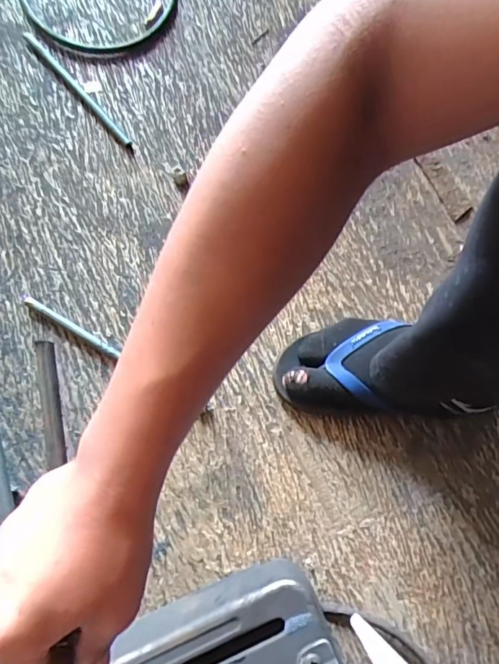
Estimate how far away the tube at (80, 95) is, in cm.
63.0
